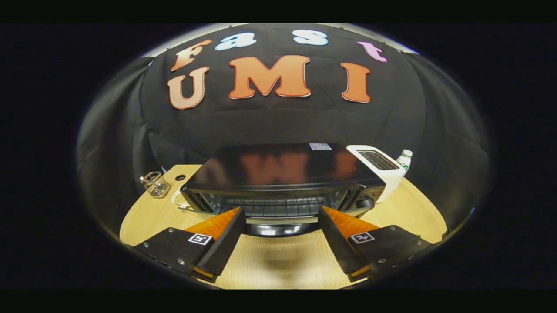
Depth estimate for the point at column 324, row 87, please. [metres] I'd estimate 0.566 m.
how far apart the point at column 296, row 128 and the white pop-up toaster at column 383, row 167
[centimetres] approx 46.5 cm
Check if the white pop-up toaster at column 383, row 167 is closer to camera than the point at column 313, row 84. Yes.
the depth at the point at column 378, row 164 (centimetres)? Approximately 34.0 cm.
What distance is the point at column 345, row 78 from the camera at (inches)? Roughly 20.8 in.
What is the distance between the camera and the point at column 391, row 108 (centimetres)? It's about 58.1 cm away.
